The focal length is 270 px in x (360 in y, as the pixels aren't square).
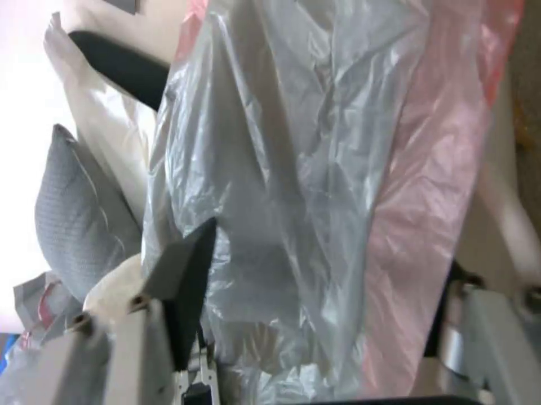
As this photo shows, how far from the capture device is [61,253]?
0.601 metres

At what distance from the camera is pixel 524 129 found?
1.466ft

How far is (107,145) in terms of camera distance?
2.119ft

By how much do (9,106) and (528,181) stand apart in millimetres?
1130

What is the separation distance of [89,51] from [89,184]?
0.828ft

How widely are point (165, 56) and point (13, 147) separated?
46.3 centimetres

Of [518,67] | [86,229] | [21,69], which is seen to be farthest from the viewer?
[21,69]

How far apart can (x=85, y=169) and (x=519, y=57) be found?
86.8 centimetres

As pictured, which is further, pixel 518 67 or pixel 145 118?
pixel 145 118

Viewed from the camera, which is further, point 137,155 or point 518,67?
point 137,155

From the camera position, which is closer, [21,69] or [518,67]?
[518,67]

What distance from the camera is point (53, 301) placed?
0.728 metres

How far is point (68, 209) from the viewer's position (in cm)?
58.3

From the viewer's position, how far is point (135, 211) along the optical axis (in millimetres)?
686

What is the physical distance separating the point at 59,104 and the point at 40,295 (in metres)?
0.421

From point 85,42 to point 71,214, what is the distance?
31.4cm

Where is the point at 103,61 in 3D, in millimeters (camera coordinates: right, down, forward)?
(-411, -259, 662)

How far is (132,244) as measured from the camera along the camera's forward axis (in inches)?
24.56

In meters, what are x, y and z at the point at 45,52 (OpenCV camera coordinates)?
(-0.500, -0.248, 0.597)

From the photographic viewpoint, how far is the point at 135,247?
0.623 metres

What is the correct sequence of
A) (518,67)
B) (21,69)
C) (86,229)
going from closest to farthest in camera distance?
(518,67), (86,229), (21,69)

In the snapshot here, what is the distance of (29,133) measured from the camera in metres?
0.706

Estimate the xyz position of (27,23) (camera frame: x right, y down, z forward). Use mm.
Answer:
(-573, -315, 637)
